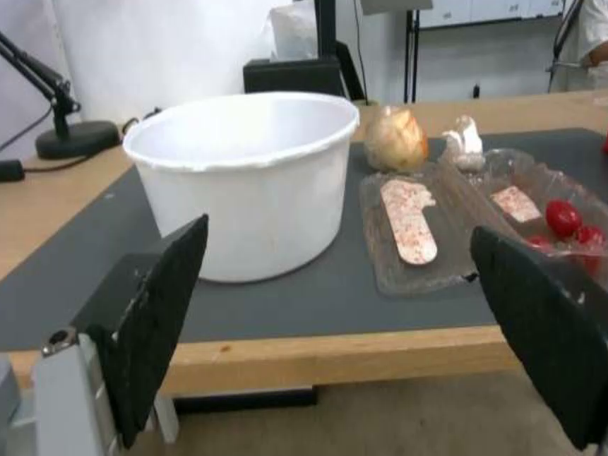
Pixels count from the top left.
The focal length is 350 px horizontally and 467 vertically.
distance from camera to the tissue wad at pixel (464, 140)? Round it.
46 centimetres.
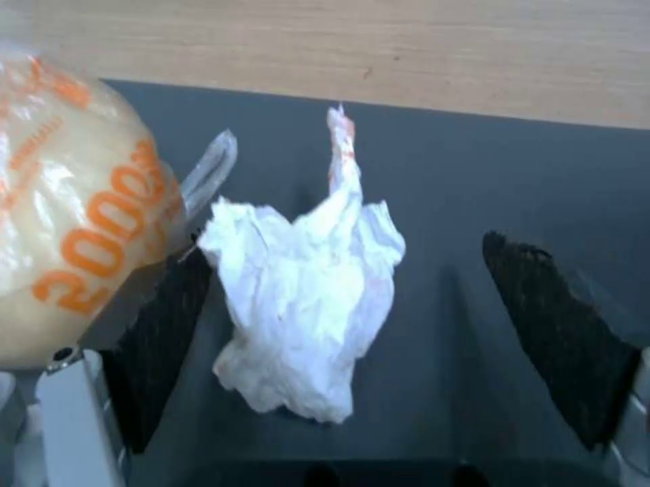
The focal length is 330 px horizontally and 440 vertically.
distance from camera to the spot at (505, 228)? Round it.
16 centimetres.
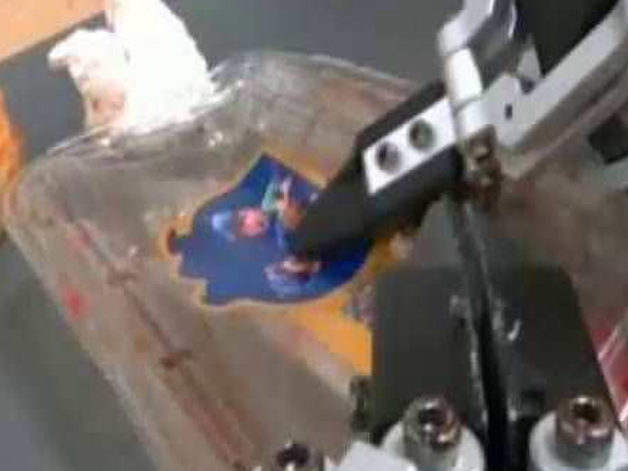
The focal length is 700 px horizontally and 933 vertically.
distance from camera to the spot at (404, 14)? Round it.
34 centimetres.
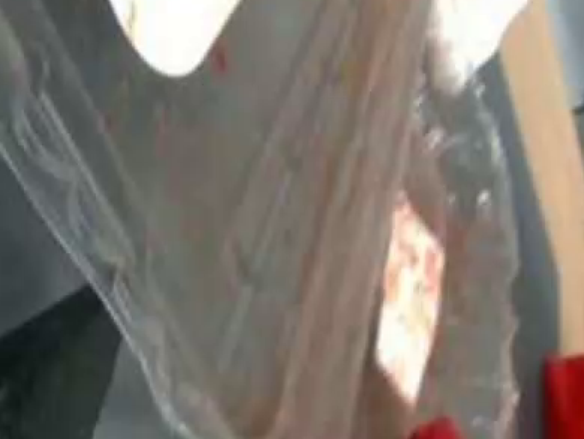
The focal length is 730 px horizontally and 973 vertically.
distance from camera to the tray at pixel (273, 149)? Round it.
20 centimetres.
